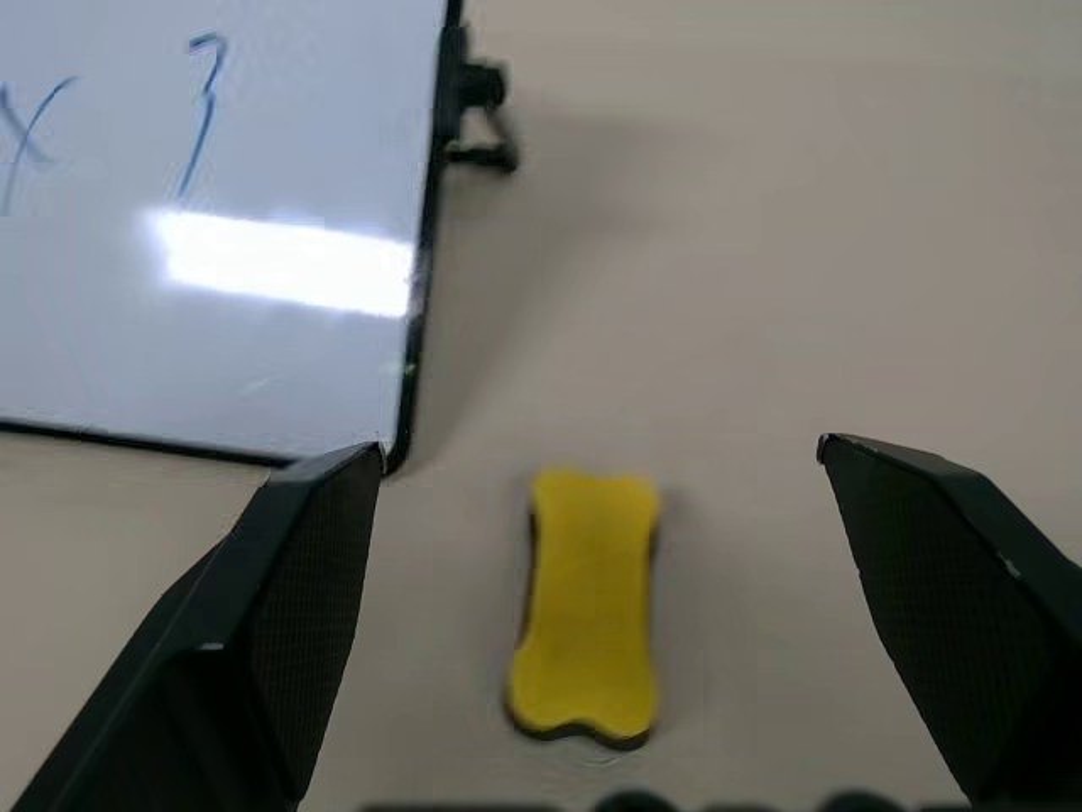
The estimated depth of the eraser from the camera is 17 centimetres.
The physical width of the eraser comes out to 3 centimetres.
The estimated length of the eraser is 7 centimetres.
